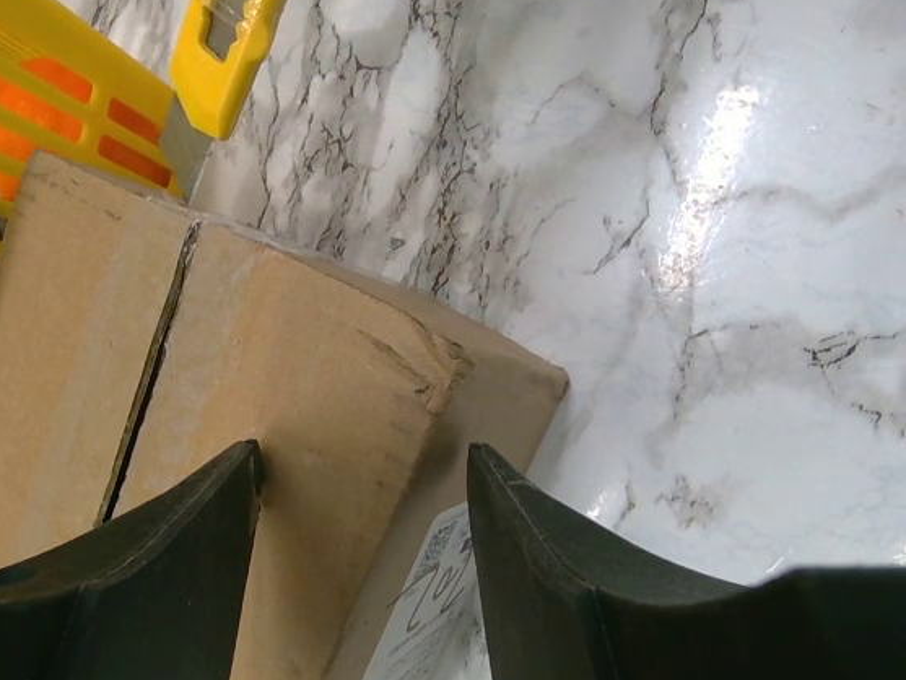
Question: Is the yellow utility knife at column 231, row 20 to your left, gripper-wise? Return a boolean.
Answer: true

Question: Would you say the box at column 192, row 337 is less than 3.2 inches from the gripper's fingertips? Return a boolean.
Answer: true

